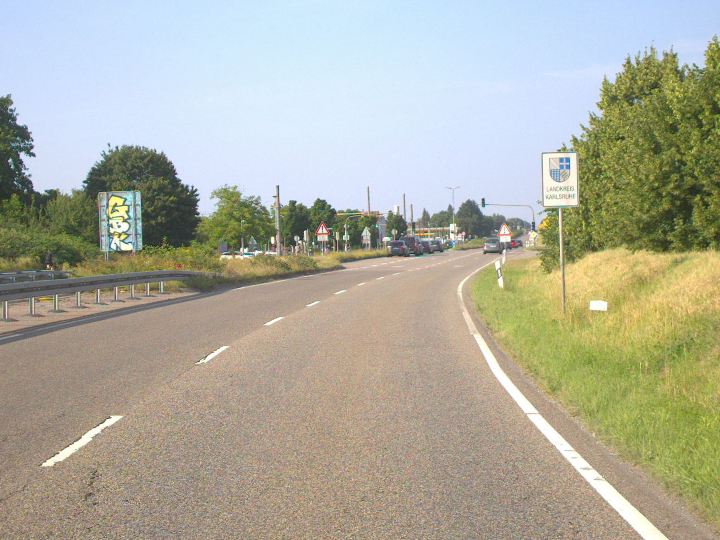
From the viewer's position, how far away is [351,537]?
8.14m

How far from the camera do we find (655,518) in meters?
8.88

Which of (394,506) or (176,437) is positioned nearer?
(394,506)

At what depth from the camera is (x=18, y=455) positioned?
1098 cm

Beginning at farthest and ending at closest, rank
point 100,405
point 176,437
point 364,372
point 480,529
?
point 364,372 → point 100,405 → point 176,437 → point 480,529

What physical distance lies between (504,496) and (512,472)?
39.0 inches

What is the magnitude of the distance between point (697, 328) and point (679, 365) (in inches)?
51.9

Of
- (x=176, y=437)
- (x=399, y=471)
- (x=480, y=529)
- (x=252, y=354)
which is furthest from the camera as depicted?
(x=252, y=354)

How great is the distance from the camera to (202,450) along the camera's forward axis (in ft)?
37.6

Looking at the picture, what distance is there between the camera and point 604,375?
15496mm

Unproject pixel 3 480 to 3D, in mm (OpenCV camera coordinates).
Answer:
(-2230, 1311, 9794)

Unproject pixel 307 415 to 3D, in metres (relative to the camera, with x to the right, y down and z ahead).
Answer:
(-0.46, 1.26, 13.67)

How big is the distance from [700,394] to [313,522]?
19.6ft

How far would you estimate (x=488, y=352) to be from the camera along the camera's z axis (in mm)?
21334

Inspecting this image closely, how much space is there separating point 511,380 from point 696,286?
231 inches

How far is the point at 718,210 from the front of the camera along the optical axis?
32.5 meters

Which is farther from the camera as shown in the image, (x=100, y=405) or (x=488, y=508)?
(x=100, y=405)

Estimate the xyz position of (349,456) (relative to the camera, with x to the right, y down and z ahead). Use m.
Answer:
(-0.07, 1.30, 11.03)

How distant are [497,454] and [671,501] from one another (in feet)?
7.27

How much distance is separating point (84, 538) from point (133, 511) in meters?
0.82

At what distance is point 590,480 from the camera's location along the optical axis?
10208 mm

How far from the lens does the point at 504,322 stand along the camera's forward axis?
91.6 ft

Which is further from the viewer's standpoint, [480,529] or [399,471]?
[399,471]
